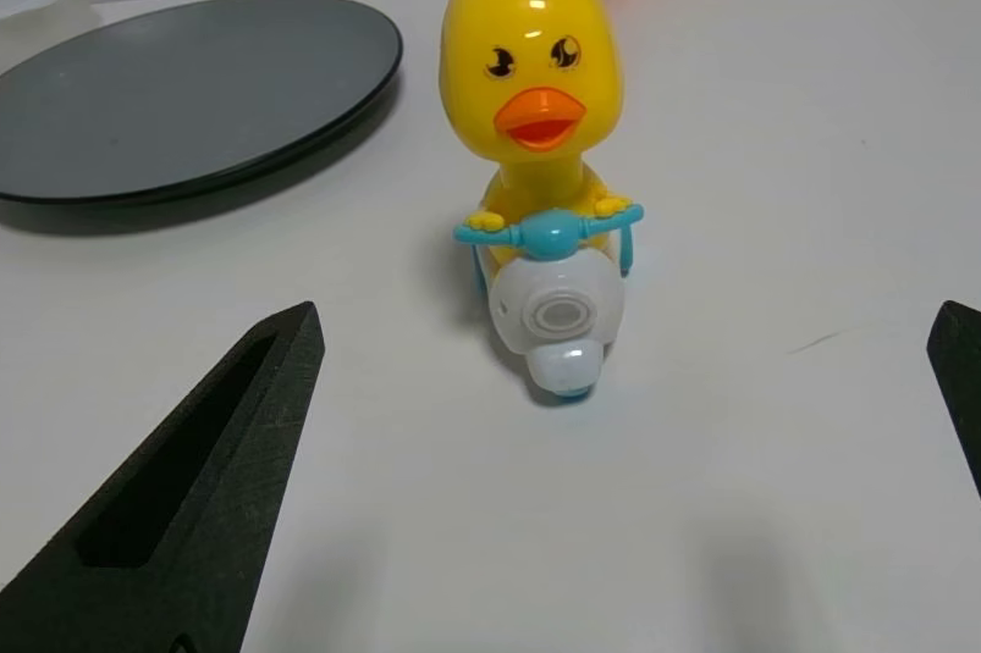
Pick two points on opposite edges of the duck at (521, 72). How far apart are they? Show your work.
Physical size ≈ 4.6 cm
Endpoints: (440, 83), (618, 60)
Size in the image = √((618 - 440)² + (83 - 60)²) = 179 px
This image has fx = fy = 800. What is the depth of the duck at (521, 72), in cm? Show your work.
Distance from the camera = focal length × physical size / size in the image = 800 × 4.6 / 179 = 20.6 cm
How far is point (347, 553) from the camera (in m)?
0.21
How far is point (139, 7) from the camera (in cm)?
57.0
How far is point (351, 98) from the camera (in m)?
0.39
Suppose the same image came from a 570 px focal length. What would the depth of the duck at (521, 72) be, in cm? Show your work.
Distance from the camera = focal length × physical size / size in the image = 570 × 4.6 / 179 = 14.6 cm
